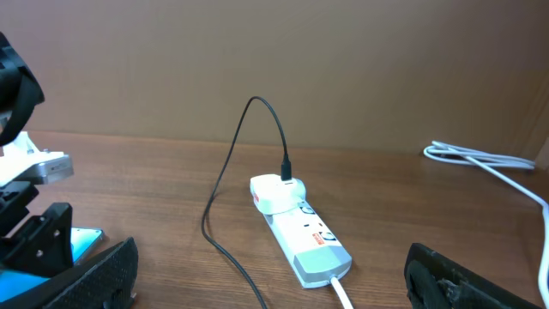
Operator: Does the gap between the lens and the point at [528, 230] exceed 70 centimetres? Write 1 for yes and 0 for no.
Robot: 0
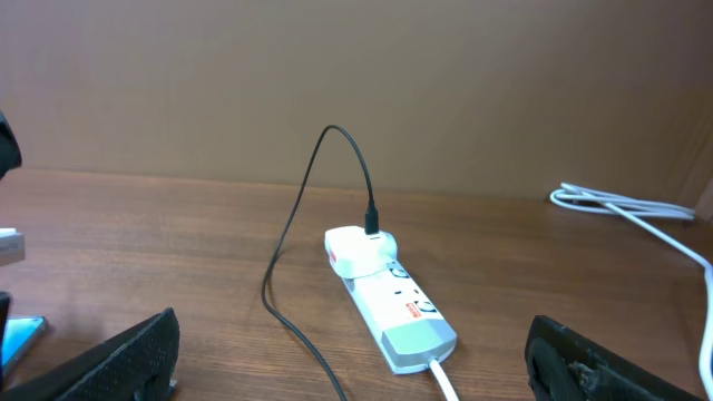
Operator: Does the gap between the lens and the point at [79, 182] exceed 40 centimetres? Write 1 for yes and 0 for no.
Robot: 1
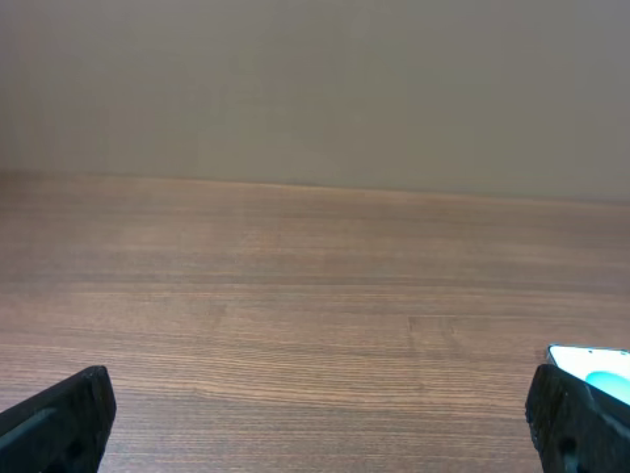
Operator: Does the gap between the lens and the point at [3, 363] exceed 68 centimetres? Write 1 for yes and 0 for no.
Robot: 0
